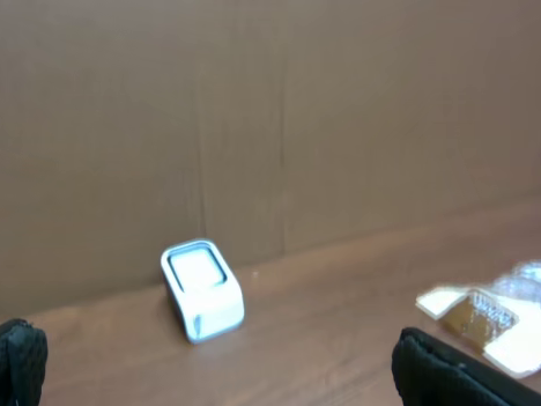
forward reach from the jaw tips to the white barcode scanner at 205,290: 0.350 metres
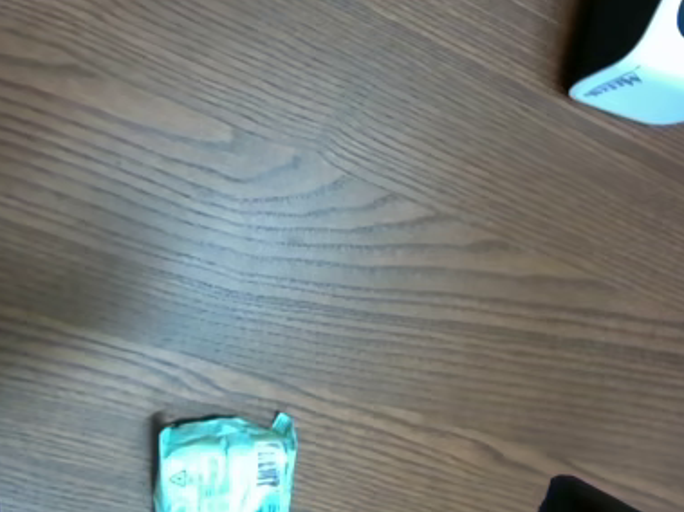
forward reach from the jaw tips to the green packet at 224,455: 0.165 metres
